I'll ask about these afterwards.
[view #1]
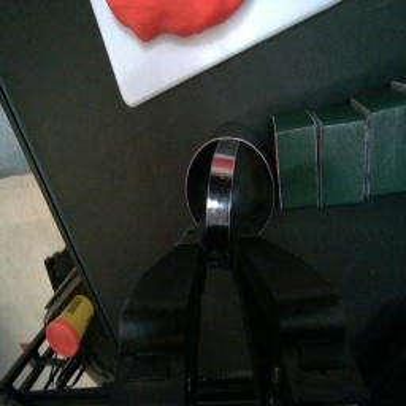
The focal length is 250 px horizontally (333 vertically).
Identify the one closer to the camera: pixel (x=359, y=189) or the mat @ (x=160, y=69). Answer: Pixel (x=359, y=189) is nearer the lens.
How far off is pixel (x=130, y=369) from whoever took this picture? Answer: Looks like 6.9 centimetres.
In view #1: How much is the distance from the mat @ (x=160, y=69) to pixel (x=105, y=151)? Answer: roughly 6.5 centimetres
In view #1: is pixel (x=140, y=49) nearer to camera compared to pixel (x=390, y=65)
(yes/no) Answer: No
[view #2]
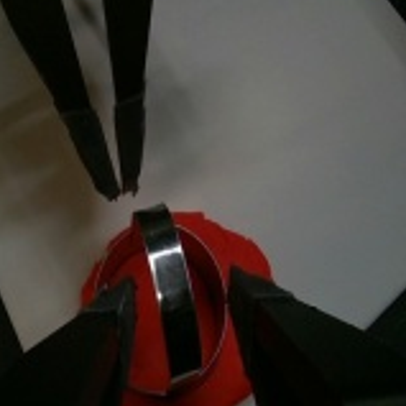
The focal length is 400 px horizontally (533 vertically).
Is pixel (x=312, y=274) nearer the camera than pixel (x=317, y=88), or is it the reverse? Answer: That's pixel (x=312, y=274).
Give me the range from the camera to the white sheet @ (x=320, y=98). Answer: 24.5 centimetres.
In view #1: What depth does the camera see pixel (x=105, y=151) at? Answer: I'd estimate 19.0 centimetres.
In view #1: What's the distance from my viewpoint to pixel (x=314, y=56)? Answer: 14.4 centimetres from the camera.
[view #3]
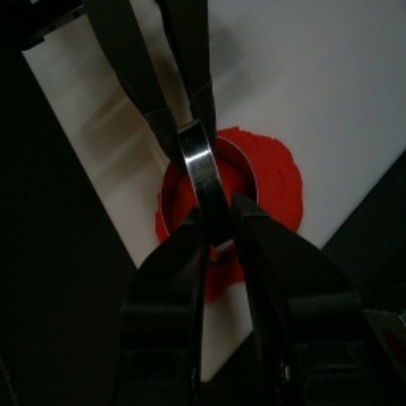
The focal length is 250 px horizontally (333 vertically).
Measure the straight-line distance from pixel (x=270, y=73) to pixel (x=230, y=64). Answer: Approximately 2.8 centimetres.
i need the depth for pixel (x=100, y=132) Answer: Approximately 18.0 centimetres.
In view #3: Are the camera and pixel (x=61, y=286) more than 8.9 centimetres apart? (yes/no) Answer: Yes
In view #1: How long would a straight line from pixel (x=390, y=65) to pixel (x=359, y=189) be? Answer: Somewhere around 5.7 centimetres.
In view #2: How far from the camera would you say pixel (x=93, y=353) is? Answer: 8.9 centimetres, roughly.
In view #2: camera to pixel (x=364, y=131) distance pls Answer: Looks like 24.2 centimetres.
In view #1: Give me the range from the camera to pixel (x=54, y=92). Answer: 18.6 centimetres, roughly.
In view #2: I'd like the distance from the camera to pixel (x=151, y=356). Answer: 17.3 centimetres.
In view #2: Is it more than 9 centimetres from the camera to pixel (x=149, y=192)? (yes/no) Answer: Yes
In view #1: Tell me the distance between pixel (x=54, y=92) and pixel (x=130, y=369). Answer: Around 17.8 centimetres, point to point.
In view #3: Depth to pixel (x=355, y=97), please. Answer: About 16.0 centimetres from the camera.
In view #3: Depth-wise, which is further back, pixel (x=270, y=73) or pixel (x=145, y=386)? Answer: That would be pixel (x=270, y=73).
